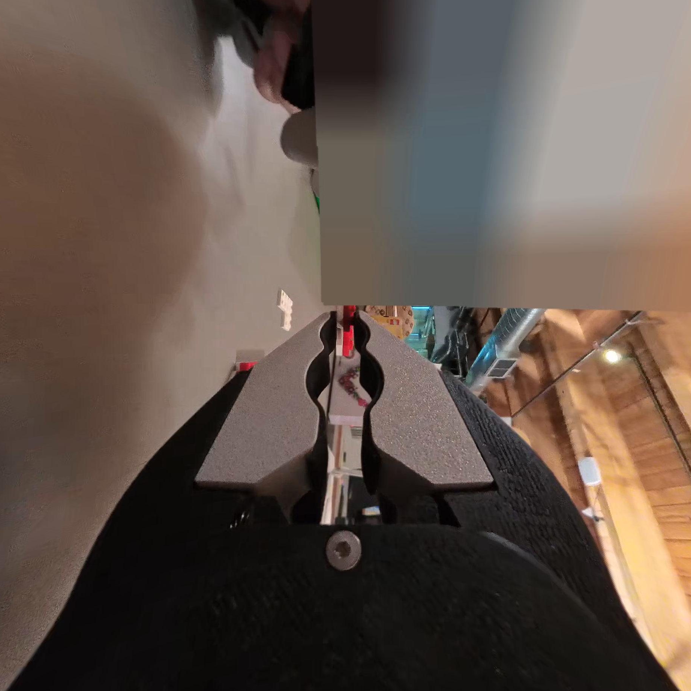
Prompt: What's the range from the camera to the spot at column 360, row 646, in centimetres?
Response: 4.1 centimetres

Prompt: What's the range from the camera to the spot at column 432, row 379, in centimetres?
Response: 9.2 centimetres

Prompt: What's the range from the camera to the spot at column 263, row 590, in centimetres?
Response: 4.6 centimetres

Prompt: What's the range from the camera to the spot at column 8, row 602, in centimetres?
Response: 8.1 centimetres

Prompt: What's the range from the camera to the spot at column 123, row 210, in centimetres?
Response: 11.1 centimetres

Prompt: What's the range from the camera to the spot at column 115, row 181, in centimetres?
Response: 10.7 centimetres

